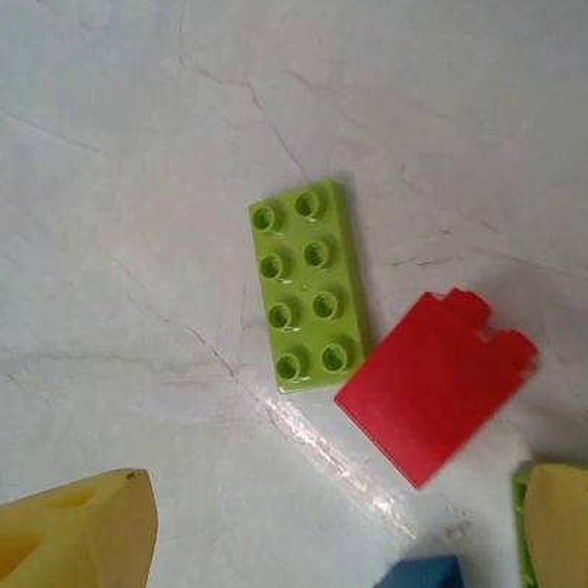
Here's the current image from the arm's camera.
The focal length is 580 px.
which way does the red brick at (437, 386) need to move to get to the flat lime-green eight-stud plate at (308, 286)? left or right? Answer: Left.
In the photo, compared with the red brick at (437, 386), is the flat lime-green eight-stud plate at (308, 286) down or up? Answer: Up.
